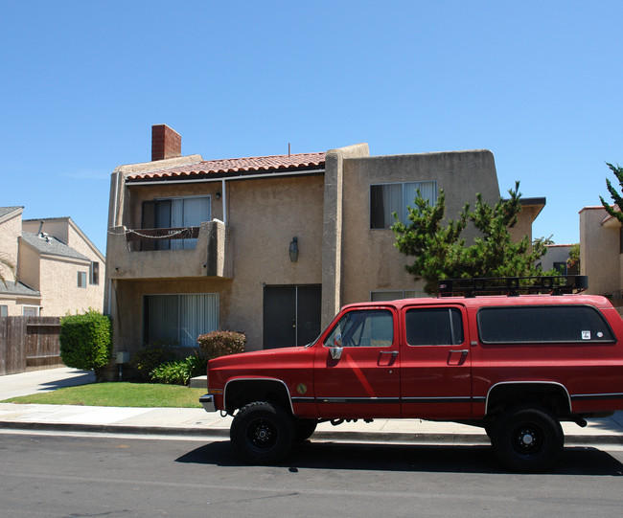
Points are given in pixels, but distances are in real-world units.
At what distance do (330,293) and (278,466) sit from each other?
7.16 m

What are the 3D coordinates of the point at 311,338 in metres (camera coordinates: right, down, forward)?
(-0.01, 1.97, 15.87)

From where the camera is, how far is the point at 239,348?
1527 centimetres

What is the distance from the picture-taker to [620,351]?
7.40 metres

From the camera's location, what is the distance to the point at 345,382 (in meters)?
7.80

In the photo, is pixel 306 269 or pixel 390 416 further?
pixel 306 269

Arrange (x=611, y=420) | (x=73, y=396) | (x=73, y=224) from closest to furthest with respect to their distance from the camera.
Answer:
1. (x=611, y=420)
2. (x=73, y=396)
3. (x=73, y=224)

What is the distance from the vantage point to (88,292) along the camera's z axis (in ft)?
113

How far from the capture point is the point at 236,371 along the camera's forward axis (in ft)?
26.9

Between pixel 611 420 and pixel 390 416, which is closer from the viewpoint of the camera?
pixel 390 416

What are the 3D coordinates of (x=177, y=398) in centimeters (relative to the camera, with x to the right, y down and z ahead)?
(-277, 289, 1326)

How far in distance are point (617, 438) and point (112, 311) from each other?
1212 centimetres

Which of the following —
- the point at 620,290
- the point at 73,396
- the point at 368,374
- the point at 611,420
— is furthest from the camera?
the point at 620,290

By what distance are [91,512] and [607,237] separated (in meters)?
21.8

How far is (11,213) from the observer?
29609mm

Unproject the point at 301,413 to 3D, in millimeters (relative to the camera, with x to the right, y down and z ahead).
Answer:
(-125, 1913, 7949)

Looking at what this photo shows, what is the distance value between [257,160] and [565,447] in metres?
12.5

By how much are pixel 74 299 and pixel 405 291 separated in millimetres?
22408

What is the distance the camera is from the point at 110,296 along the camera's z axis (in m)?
16.7

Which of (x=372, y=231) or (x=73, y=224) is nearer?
(x=372, y=231)

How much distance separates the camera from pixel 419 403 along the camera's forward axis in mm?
7629

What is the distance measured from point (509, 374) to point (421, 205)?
610cm

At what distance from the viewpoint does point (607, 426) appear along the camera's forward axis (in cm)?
976
